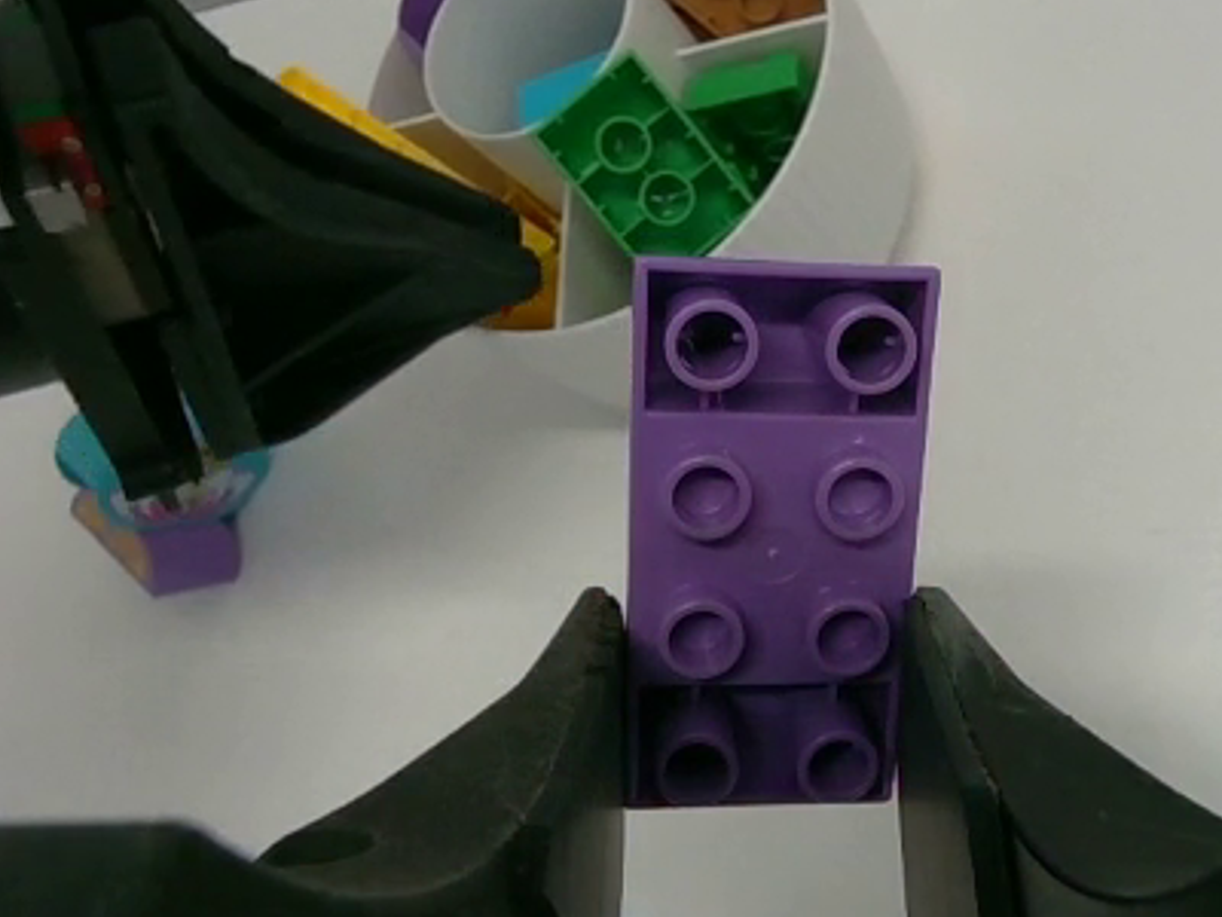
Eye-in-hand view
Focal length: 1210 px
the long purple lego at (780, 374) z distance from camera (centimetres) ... 13.3
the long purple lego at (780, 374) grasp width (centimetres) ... 3.2
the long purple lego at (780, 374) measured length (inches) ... 2.5
